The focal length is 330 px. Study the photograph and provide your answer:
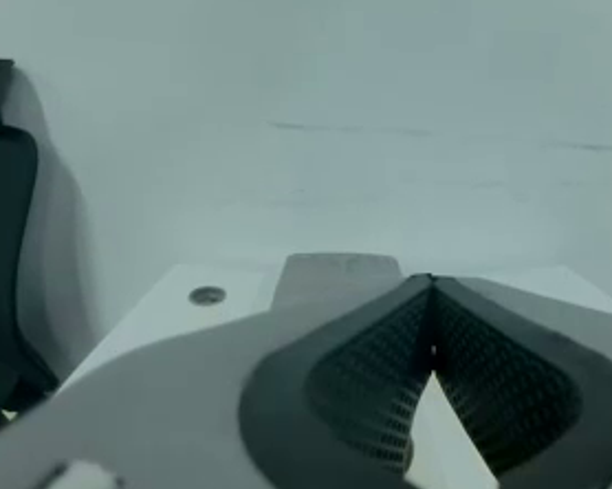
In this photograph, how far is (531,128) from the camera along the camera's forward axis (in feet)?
1.956

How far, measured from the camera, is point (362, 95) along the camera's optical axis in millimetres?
613

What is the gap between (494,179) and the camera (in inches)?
25.60

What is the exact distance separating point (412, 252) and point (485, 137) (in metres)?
0.304

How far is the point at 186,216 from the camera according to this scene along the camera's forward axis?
0.751 metres

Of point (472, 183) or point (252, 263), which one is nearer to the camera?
point (472, 183)

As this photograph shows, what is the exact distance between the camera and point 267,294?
0.687m

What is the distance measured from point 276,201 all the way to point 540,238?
0.626 meters

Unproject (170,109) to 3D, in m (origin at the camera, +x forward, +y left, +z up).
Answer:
(0.669, 0.290, 0.253)

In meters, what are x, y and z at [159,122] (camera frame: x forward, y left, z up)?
(0.682, 0.313, 0.227)

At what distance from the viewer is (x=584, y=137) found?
58.7cm

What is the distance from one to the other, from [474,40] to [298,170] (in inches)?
18.47

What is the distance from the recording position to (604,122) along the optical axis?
1.848ft

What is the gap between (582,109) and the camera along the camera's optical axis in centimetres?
55.9

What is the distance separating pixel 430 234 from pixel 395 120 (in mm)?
267

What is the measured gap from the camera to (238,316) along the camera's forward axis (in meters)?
0.625

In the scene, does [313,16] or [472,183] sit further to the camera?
[472,183]

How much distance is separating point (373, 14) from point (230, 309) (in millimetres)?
618

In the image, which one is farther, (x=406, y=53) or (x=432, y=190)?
(x=432, y=190)

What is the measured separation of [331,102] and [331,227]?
0.857 ft

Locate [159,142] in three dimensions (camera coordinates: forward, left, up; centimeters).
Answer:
(69.8, 31.2, 19.0)
